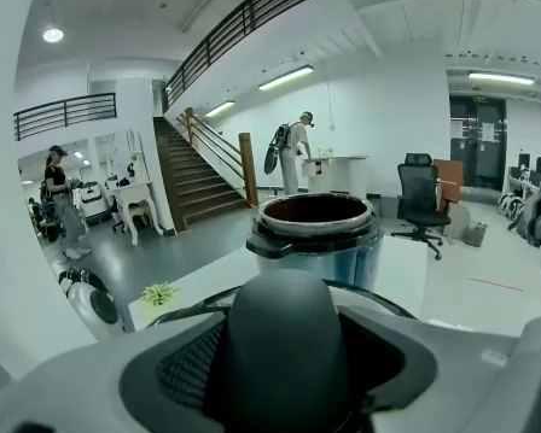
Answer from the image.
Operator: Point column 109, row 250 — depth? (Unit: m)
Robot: 2.052 metres.
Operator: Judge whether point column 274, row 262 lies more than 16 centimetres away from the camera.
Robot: yes
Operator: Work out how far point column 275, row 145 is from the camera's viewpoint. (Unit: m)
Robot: The camera is 2.896 metres from point column 275, row 145.
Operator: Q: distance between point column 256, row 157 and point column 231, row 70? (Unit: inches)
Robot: Around 83.8 inches.
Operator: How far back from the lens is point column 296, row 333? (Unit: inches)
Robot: It's 3.4 inches away.
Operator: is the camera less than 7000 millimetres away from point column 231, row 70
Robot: yes
